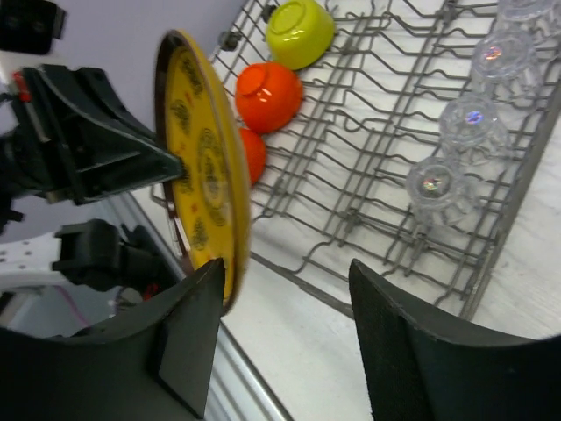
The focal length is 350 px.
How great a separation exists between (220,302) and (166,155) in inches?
5.08

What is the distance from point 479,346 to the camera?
0.05 m

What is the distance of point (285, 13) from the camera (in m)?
0.51

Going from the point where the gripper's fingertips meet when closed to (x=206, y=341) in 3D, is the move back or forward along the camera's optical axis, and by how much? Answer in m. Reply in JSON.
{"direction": "back", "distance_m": 0.033}

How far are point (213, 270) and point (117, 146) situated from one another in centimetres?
15.5

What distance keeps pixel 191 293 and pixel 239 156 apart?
0.175 feet

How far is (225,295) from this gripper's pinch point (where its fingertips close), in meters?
0.03

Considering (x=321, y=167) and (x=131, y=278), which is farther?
(x=131, y=278)

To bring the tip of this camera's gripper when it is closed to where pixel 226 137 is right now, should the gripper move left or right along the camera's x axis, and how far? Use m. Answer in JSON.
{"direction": "left", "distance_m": 0.021}

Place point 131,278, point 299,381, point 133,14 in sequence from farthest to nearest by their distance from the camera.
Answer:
point 133,14 > point 131,278 > point 299,381

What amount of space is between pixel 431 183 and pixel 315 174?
6.26 inches

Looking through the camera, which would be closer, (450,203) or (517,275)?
(450,203)

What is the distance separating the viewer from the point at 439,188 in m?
0.29

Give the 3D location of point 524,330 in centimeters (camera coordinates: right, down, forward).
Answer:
(20.4, 9.8, 29.4)

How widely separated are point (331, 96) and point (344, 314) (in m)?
0.30

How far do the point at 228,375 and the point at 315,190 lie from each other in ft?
0.85

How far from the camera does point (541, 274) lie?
30.0 cm

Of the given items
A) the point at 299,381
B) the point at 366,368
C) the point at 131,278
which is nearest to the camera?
the point at 366,368

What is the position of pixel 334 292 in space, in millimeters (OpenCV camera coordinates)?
(54, 88, 397)

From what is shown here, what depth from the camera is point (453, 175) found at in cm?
28.6

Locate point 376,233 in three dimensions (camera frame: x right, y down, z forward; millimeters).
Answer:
(100, 20, 388)

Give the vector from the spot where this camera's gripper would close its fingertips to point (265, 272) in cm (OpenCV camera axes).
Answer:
(-2.8, 5.7, 30.8)

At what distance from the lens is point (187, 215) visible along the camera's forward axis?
0.24 metres

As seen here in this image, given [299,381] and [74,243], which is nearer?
[299,381]

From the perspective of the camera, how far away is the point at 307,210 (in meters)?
0.45

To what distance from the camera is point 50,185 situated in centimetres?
24.5

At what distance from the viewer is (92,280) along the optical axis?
465 mm
